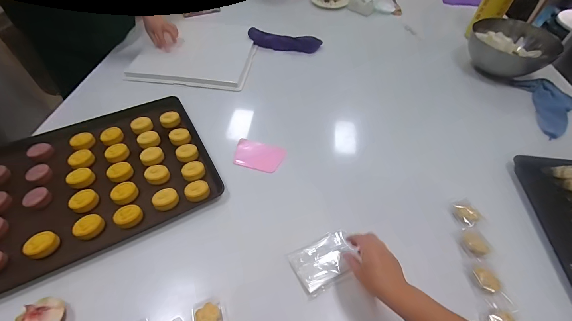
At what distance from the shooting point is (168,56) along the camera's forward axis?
1.027 metres

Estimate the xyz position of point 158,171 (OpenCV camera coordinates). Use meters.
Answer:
(-0.301, 0.027, 0.658)

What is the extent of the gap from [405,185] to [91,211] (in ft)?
3.183

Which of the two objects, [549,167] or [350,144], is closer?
[549,167]

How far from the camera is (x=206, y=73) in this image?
1.121m

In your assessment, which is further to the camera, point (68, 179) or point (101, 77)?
point (101, 77)

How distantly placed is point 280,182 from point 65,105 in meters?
0.786

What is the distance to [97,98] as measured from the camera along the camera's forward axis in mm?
882

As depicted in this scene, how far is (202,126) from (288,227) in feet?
1.842

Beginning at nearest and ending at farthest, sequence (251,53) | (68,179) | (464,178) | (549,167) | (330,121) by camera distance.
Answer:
(68,179), (549,167), (464,178), (251,53), (330,121)

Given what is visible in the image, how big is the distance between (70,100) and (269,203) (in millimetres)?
763

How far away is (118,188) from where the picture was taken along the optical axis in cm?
61.9

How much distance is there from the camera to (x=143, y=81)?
97.7 centimetres

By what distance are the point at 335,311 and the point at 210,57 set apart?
3.319 ft

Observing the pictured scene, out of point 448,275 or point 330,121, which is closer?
point 448,275

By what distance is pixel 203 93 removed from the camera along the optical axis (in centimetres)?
113.9

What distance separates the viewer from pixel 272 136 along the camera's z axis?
124.7 centimetres

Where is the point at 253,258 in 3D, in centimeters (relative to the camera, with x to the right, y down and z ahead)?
(-12.9, 39.0, 110.6)

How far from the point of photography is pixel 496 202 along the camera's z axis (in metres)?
0.753

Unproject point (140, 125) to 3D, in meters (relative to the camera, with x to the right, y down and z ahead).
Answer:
(-0.399, -0.097, 0.760)

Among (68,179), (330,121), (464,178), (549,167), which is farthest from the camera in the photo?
(330,121)

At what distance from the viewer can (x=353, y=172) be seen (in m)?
1.176

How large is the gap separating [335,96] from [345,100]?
4.5 centimetres
